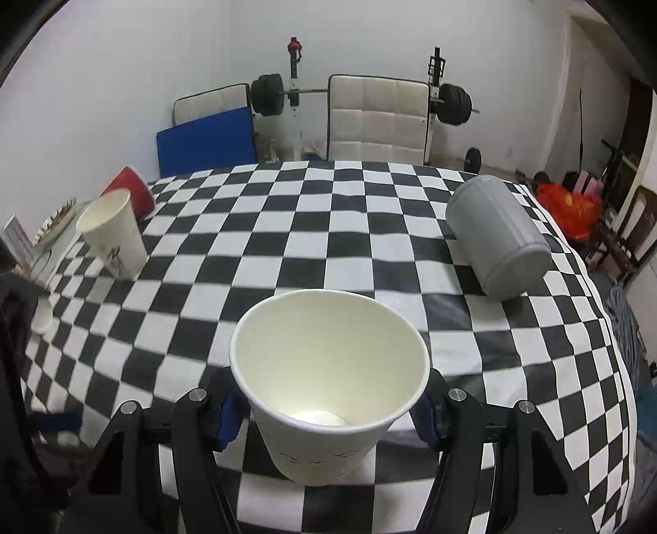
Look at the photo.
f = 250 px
Prompt: Which of the point at (275,489) and the point at (519,340) is the camera farther from?
A) the point at (519,340)
B) the point at (275,489)
Response: A

Prompt: 20 centimetres — is the point at (279,203) closer than that to the camera?
A) Yes
B) No
Response: B

Prompt: Estimate the true distance between the point at (481,147) and the point at (519,340).
A) 125 centimetres
B) 61 centimetres
C) 253 centimetres
Response: C

Prompt: how far between the point at (232,392) and the point at (275,489)
A) 17 centimetres
B) 11 centimetres
C) 6 centimetres
Response: B

